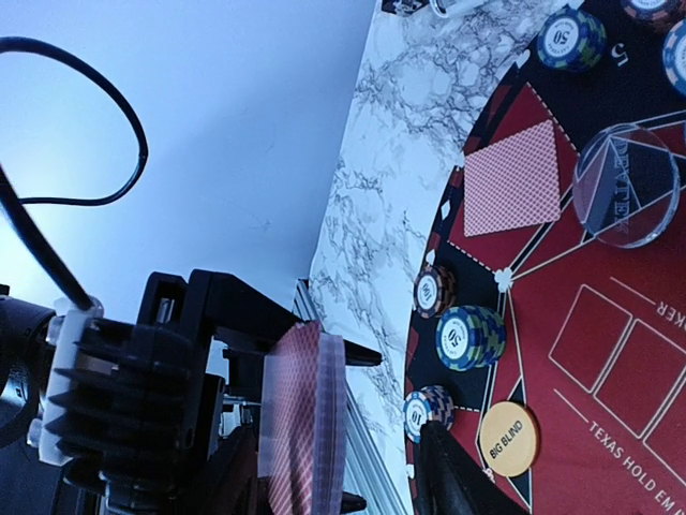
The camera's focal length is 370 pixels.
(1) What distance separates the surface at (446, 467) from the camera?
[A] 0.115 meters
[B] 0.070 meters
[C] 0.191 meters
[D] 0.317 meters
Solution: [B]
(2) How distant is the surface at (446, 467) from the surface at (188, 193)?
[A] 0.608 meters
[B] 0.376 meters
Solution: [A]
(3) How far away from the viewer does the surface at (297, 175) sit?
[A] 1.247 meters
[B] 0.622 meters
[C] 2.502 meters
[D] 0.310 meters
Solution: [B]
